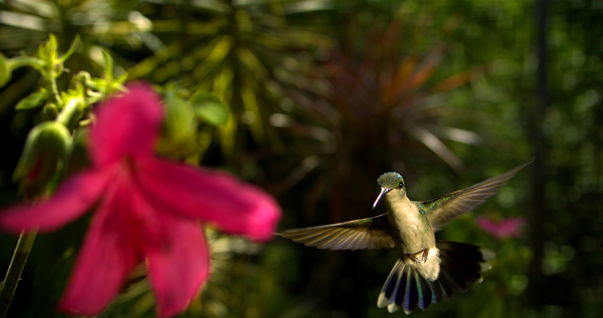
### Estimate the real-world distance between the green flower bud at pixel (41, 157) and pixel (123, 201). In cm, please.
About 3 cm, straight-line.

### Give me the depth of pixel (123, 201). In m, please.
Somewhere near 0.14 m.

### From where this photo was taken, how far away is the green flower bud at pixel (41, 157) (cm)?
I'd say 15 cm.

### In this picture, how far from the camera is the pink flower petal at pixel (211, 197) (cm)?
That's 13 cm.

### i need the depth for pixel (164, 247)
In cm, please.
14 cm.

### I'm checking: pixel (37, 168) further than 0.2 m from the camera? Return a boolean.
False

